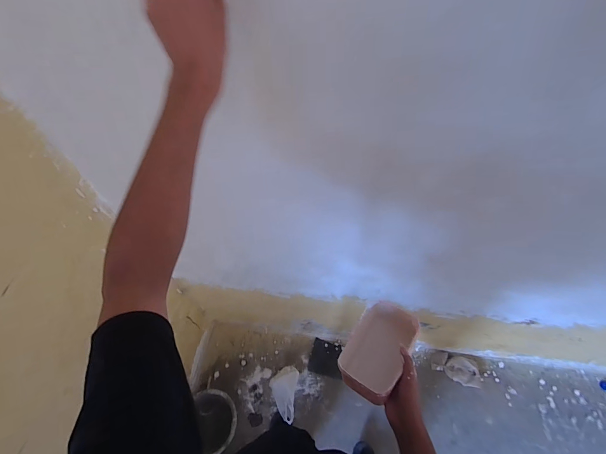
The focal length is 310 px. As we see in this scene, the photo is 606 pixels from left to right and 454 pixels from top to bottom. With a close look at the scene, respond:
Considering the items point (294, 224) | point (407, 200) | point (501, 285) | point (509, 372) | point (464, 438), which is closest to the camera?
point (407, 200)

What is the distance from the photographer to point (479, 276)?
1078mm

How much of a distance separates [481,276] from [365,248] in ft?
1.607

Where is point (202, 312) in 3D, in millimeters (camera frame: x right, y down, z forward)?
(-483, 411, 1472)

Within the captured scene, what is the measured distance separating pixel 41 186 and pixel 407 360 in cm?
80.7

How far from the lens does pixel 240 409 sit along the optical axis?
1467 millimetres

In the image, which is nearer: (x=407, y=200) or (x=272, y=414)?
(x=407, y=200)

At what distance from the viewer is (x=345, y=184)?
78.4 centimetres

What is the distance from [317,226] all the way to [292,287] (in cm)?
33.1

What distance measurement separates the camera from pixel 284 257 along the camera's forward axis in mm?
1028

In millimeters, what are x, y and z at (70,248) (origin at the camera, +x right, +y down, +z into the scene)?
(-528, 48, 699)

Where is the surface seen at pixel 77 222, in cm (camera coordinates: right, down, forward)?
(-52.1, -0.9, 71.0)

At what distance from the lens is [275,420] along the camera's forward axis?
54.88 inches

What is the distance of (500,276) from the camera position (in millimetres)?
1028

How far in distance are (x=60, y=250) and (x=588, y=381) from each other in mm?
2223

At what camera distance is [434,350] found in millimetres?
1576

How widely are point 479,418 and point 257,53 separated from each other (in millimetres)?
1741

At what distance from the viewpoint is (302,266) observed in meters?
1.038

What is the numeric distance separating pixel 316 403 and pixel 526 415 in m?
0.992

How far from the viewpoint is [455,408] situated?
4.760 ft

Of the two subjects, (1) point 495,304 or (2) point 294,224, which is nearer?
(2) point 294,224

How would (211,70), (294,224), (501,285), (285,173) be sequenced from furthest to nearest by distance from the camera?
(501,285) → (294,224) → (285,173) → (211,70)

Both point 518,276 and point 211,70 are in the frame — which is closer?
point 211,70
